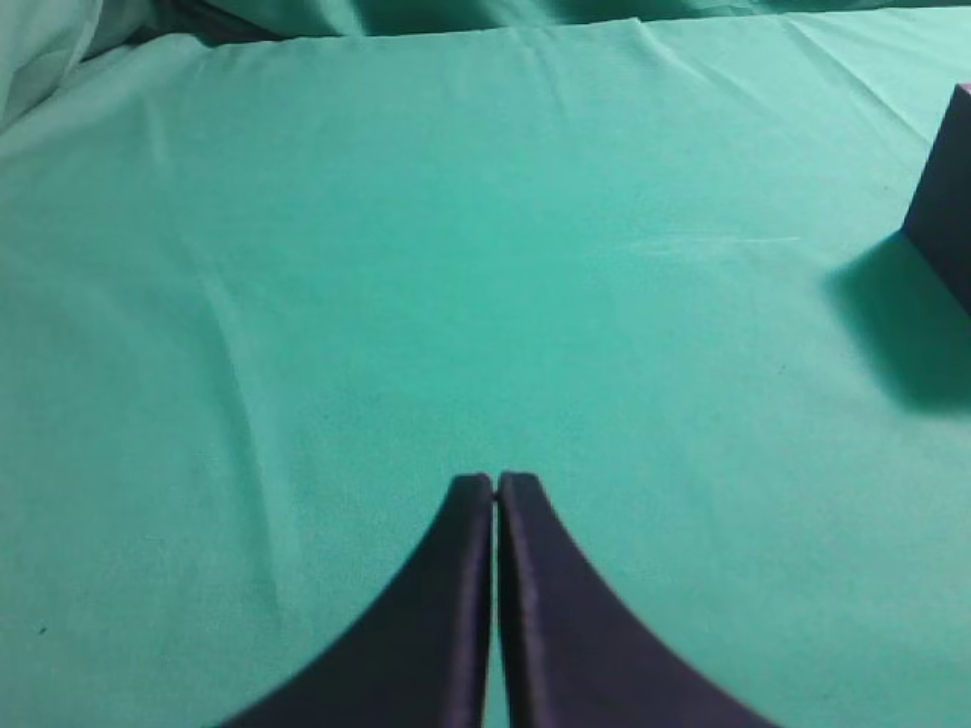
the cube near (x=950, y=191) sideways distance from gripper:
Right: 21.3 cm
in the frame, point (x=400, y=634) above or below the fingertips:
Below
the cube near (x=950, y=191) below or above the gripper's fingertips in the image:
Above
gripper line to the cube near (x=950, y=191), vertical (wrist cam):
Up: 1.1 cm
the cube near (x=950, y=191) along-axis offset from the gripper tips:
25.3 cm
